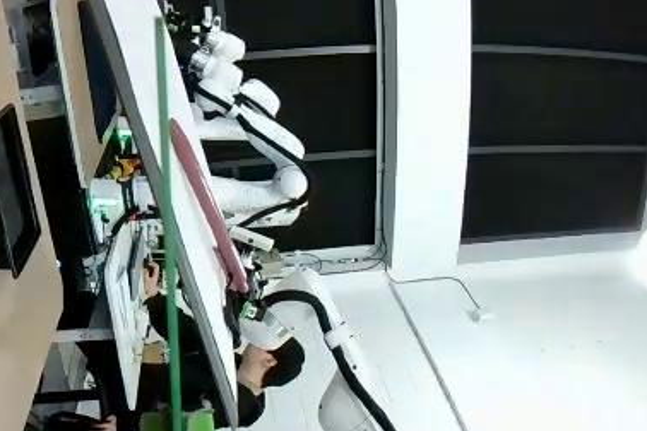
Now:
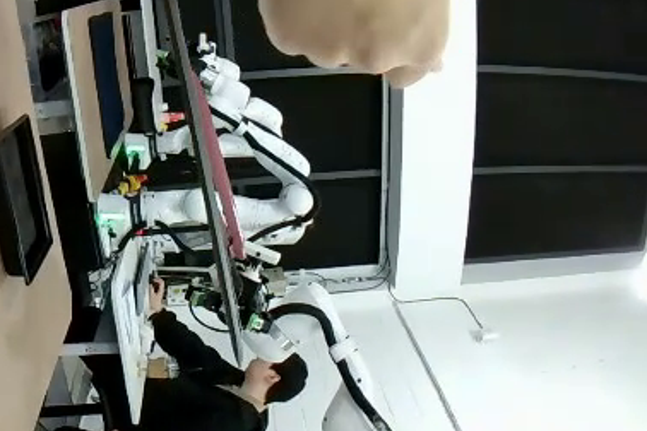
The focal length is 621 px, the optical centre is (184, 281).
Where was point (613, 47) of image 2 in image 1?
[609, 26]
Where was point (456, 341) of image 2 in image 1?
[453, 321]
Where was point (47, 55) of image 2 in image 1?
[36, 40]
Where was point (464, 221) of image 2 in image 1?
[460, 201]
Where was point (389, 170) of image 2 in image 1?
[384, 150]
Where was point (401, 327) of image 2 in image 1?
[398, 308]
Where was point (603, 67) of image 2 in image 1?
[598, 47]
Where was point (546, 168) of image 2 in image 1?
[542, 148]
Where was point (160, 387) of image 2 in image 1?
[155, 372]
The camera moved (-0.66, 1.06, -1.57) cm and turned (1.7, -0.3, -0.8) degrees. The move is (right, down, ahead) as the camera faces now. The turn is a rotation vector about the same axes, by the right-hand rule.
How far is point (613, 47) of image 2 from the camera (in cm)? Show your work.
Match in image 1: (609, 26)
Lens distortion: too large to triangulate
Depth ≈ 417.5 cm
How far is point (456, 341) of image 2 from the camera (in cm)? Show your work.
Match in image 1: (453, 321)
Lens distortion: too large to triangulate
Depth ≈ 454.7 cm
